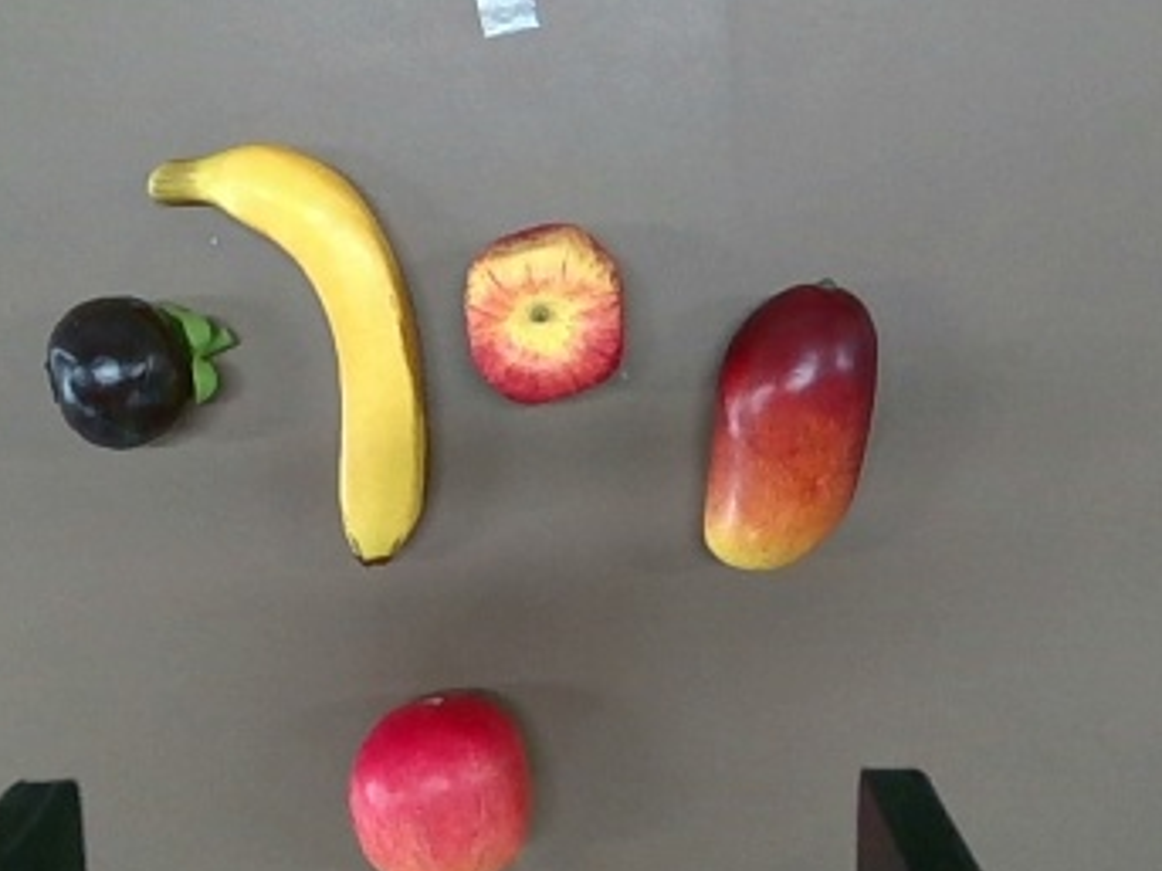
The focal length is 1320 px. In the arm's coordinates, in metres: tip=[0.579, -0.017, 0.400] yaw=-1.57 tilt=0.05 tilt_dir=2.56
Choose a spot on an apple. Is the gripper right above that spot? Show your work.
Apple: pixel (543, 316)
Spot straight below the gripper: (559, 357)
Gap right in the picture ≈ -0.006 m
Gap up in the picture ≈ 0.015 m
Picture right, in the arm's axes = (cos(yaw), sin(yaw)) = (cos(-1.57), sin(-1.57)) = (0.001, -1.000)
Picture up, in the arm's axes = (-sin(yaw), cos(yaw)) = (1.000, 0.001)
Move = gap right * picture right + gap up * picture up = -0.006 * (0.001, -1.000) + 0.015 * (1.000, 0.001) = (0.015, 0.006) m
New position = tip + move = (0.579, -0.017) + (0.015, 0.006) = (0.594, -0.011) m
Distance to move = sqrt(0.015^2 + 0.006^2) = 0.016 m
Lined up (within 0.02 m)? 0.016 < 0.02, so yes
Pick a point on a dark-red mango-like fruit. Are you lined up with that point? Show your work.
Dark-red mango-like fruit: pixel (797, 421)
Spot straight below the gripper: (559, 357)
Gap right in the picture ≈ 0.093 m
Gap up in the picture ≈ -0.029 m
Picture right, in the arm's axes = (cos(yaw), sin(yaw)) = (cos(-1.57), sin(-1.57)) = (0.001, -1.000)
Picture up, in the arm's axes = (-sin(yaw), cos(yaw)) = (1.000, 0.001)
Move = gap right * picture right + gap up * picture up = 0.093 * (0.001, -1.000) + (-0.029) * (1.000, 0.001) = (-0.029, -0.093) m
New position = tip + move = (0.579, -0.017) + (-0.029, -0.093) = (0.550, -0.110) m
Distance to move = sqrt((-0.029)^2 + (-0.093)^2) = 0.097 m
Lined up (within 0.02 m)? 0.097 >= 0.02, so no
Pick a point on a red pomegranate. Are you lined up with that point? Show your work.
Red pomegranate: pixel (445, 794)
Spot straight below the gripper: (559, 357)
Gap right in the picture ≈ -0.050 m
Gap up in the picture ≈ -0.179 m
Picture right, in the arm's axes = (cos(yaw), sin(yaw)) = (cos(-1.57), sin(-1.57)) = (0.001, -1.000)
Picture up, in the arm's axes = (-sin(yaw), cos(yaw)) = (1.000, 0.001)
Move = gap right * picture right + gap up * picture up = -0.050 * (0.001, -1.000) + (-0.179) * (1.000, 0.001) = (-0.179, 0.050) m
New position = tip + move = (0.579, -0.017) + (-0.179, 0.050) = (0.400, 0.033) m
Distance to move = sqrt((-0.179)^2 + 0.050^2) = 0.186 m
Lined up (within 0.02 m)? 0.186 >= 0.02, so no
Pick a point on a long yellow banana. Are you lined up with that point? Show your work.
Long yellow banana: pixel (360, 330)
Spot straight below the gripper: (559, 357)
Gap right in the picture ≈ -0.081 m
Gap up in the picture ≈ 0.008 m
Picture right, in the arm's axes = (cos(yaw), sin(yaw)) = (cos(-1.57), sin(-1.57)) = (0.001, -1.000)
Picture up, in the arm's axes = (-sin(yaw), cos(yaw)) = (1.000, 0.001)
Move = gap right * picture right + gap up * picture up = -0.081 * (0.001, -1.000) + 0.008 * (1.000, 0.001) = (0.008, 0.081) m
New position = tip + move = (0.579, -0.017) + (0.008, 0.081) = (0.587, 0.064) m
Distance to move = sqrt(0.008^2 + 0.081^2) = 0.081 m
Lined up (within 0.02 m)? 0.081 >= 0.02, so no
